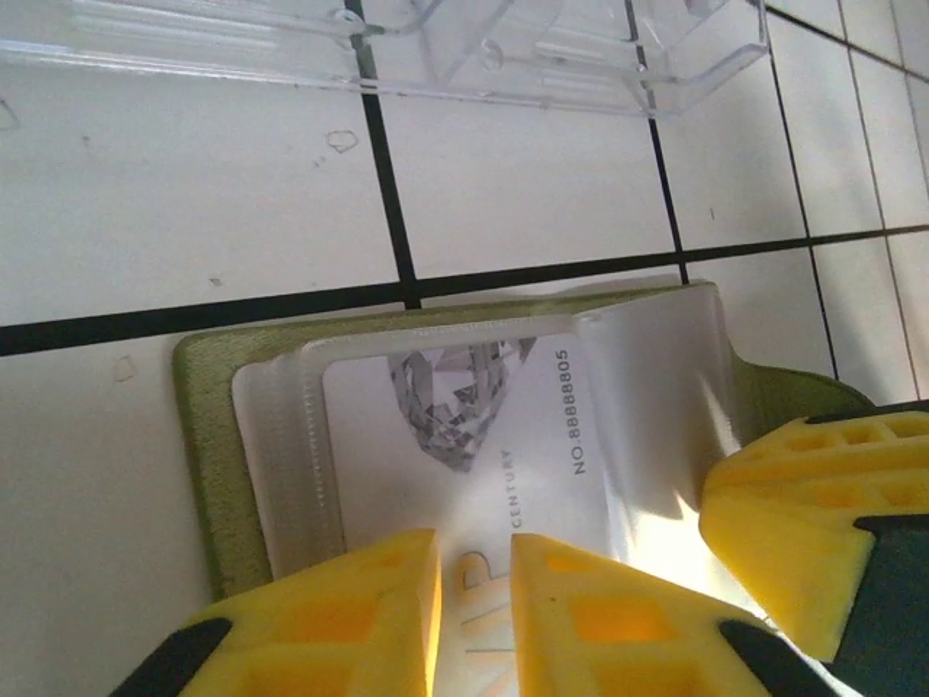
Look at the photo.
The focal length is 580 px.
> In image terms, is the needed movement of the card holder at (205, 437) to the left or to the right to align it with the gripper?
right
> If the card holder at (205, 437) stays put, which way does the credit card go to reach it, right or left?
left
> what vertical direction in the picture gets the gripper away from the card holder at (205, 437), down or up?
down
